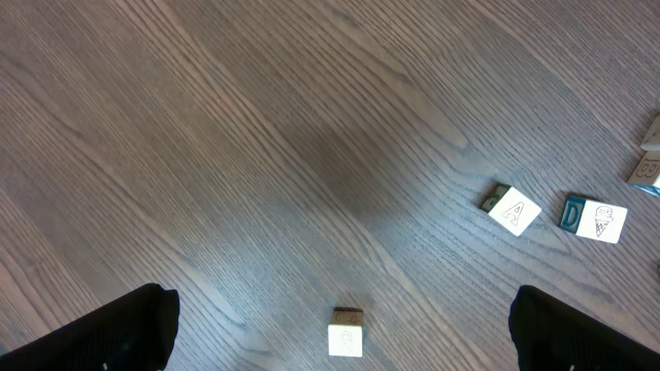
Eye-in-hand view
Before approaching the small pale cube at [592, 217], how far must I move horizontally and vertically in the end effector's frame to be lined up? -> right 20.8 cm; down 6.7 cm
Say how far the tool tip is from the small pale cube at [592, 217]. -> 26.9 cm
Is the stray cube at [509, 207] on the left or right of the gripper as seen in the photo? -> right
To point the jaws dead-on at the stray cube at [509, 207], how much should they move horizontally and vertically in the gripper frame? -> right 14.6 cm; down 6.3 cm
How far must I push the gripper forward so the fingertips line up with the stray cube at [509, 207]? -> 16.5 cm
